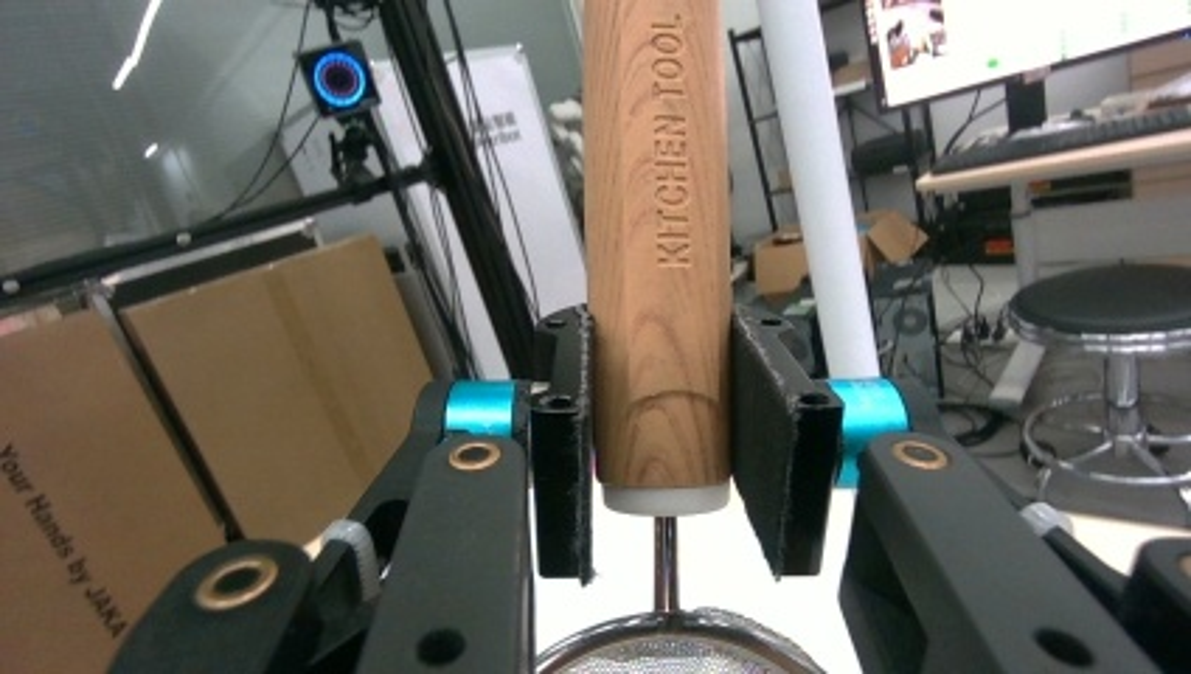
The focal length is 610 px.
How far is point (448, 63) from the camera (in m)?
1.302
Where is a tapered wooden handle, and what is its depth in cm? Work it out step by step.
Pixel: (655, 119)
Endpoints: (588, 244), (728, 244)
Size in pixels = 728 - 588 = 140 px
Real size ~ 2.1 cm
Depth = focal length * real size / size in pixels = 610 * 2.1 / 140 = 9.2 cm
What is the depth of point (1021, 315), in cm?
104.8
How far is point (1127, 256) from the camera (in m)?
1.477
